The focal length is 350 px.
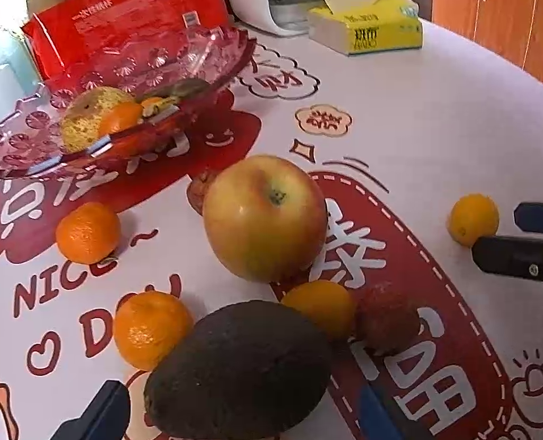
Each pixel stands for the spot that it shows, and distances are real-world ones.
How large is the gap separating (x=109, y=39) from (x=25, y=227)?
0.915 ft

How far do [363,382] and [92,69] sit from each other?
0.431 metres

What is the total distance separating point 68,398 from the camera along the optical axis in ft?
0.498

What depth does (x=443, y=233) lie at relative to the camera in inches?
8.23

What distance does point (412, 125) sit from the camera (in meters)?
0.294

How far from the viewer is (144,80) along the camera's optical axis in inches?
14.70

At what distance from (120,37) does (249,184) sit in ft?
1.228

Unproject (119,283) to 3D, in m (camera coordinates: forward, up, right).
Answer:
(0.203, -0.038, -0.096)

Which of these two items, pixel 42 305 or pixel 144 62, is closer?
pixel 42 305

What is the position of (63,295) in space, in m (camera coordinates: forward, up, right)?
(0.201, -0.046, -0.139)

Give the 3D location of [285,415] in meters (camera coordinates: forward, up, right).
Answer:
(0.111, -0.069, 0.006)

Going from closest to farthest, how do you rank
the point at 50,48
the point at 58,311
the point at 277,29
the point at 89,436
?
the point at 89,436 → the point at 58,311 → the point at 50,48 → the point at 277,29

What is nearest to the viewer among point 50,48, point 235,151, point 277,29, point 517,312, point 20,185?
point 517,312

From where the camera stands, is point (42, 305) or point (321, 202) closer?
point (321, 202)

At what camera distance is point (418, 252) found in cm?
20.0

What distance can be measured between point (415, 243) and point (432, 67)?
0.312 meters

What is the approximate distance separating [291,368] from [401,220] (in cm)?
14.1

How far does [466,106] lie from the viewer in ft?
1.061

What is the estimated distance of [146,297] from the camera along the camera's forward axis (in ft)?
0.514

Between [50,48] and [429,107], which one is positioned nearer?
[429,107]

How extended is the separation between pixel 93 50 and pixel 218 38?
0.180 meters

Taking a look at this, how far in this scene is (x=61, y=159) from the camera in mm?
189

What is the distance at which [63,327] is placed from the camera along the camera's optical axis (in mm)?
184
